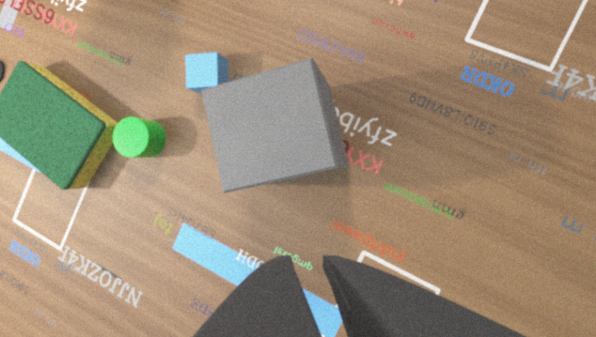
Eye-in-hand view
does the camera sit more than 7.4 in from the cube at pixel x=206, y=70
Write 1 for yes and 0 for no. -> 1
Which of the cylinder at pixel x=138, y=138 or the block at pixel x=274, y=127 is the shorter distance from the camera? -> block
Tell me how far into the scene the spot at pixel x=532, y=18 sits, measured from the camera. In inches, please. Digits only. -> 11
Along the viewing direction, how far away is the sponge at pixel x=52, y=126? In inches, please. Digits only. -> 13
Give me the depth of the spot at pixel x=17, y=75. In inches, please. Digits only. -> 13
